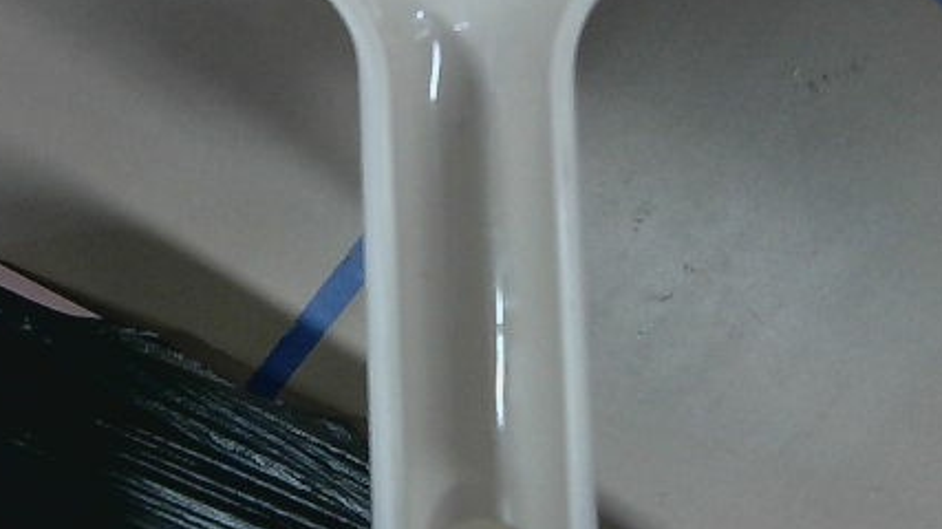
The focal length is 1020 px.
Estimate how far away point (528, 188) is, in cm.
15.3
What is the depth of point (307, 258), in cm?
30.9
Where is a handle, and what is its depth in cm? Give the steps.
Position in the image: (482, 426)
Opposite edges: (371, 374), (583, 369)
Size in the image = sqrt((583 - 371)^2 + (374 - 369)^2) = 212 px
Physical size: about 3.0 cm
Distance from the camera = focal length * physical size / size in the image = 1020 * 3.0 / 212 = 14.4 cm
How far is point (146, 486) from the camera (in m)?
0.243
